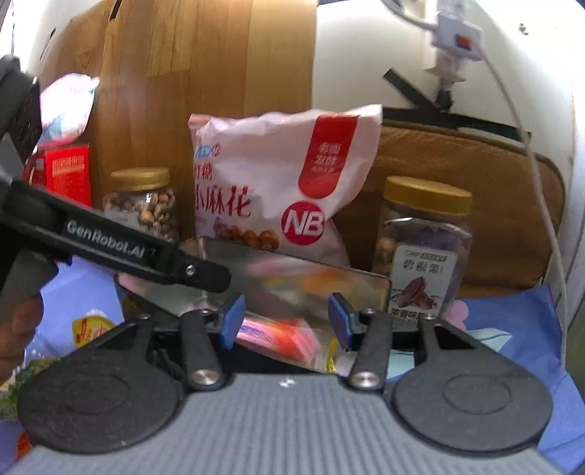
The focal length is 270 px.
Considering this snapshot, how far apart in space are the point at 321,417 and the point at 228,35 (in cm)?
40.6

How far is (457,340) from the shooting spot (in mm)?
68

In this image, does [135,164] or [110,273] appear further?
[135,164]

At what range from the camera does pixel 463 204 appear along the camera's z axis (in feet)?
0.67

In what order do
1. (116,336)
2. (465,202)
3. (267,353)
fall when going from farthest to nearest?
(465,202)
(267,353)
(116,336)

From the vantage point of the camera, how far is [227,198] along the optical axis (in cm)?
28.8

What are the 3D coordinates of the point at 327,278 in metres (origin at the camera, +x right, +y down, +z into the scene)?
(0.038, 0.040, 0.239)

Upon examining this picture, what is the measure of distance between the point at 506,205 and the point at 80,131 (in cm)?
67.2

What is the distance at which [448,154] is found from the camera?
0.867 ft

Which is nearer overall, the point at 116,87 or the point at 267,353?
the point at 267,353

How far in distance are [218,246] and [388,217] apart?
17.3 centimetres

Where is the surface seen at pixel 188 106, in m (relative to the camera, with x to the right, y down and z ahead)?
(-0.140, -0.184, 0.345)

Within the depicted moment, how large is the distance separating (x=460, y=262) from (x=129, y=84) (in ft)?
1.74

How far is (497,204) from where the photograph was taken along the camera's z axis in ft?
0.86

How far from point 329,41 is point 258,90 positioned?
0.373ft

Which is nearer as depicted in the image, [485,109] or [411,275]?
[411,275]

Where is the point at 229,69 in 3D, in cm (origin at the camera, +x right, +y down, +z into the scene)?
(-7.4, -22.0, 31.4)

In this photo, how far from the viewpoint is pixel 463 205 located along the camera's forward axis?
204 millimetres

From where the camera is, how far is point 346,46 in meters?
0.28

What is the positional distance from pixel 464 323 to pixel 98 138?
0.65 meters

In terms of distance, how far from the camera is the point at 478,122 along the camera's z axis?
254mm

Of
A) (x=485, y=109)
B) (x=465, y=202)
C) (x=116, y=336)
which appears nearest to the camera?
(x=116, y=336)

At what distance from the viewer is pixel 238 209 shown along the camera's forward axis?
0.28 m
